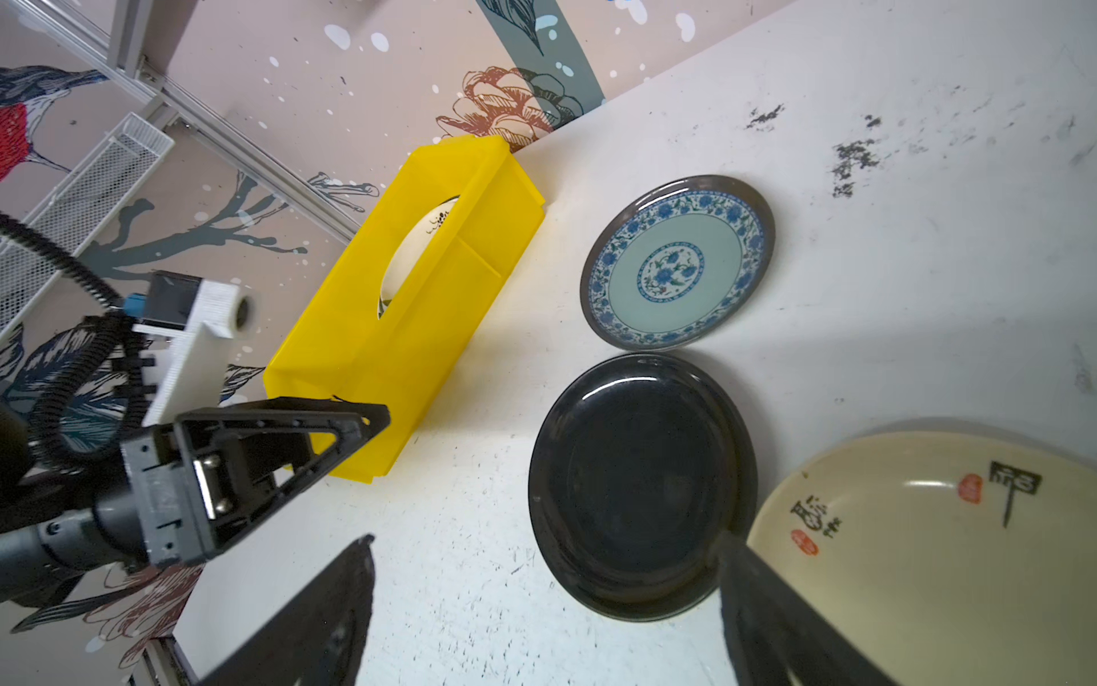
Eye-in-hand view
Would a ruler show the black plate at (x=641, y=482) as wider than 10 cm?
Yes
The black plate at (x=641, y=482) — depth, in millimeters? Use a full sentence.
In this image, the depth of the black plate at (x=641, y=482) is roughly 247 mm.
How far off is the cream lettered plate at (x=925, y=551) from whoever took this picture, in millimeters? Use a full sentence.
In camera coordinates, the cream lettered plate at (x=925, y=551) has a depth of 166 mm.
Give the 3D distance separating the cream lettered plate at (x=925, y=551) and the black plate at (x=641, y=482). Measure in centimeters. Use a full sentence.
Measured in 3D, the distance from the cream lettered plate at (x=925, y=551) to the black plate at (x=641, y=482) is 13.1 cm.
